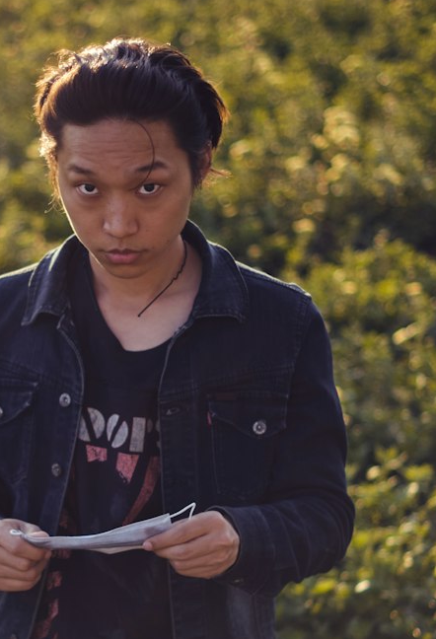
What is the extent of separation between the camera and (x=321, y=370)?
2047 millimetres

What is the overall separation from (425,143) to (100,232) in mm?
5851

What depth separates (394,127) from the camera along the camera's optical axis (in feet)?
25.0

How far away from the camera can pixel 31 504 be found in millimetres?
2042

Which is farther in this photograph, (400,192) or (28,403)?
(400,192)

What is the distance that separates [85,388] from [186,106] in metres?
0.41

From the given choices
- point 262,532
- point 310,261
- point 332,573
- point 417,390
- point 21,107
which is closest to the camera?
point 262,532

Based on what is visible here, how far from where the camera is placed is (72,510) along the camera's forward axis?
204 centimetres

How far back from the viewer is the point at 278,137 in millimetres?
7637

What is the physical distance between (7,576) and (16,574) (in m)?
0.01

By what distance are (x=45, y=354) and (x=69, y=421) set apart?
0.10m

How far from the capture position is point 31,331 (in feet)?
6.73

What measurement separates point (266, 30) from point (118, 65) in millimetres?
8491

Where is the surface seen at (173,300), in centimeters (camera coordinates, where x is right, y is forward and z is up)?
(-6, 205, 3)

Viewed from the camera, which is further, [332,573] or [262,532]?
[332,573]

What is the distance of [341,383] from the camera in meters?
4.97

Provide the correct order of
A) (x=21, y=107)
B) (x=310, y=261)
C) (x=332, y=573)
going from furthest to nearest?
(x=21, y=107), (x=310, y=261), (x=332, y=573)

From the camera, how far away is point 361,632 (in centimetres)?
372

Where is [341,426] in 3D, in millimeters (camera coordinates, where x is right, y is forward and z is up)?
(173, 2050, -151)

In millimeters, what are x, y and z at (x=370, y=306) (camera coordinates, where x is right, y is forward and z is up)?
(582, 5645, 48)

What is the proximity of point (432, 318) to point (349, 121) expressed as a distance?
2.48 meters

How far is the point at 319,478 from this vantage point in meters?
2.02

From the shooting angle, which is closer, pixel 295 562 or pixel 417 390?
pixel 295 562
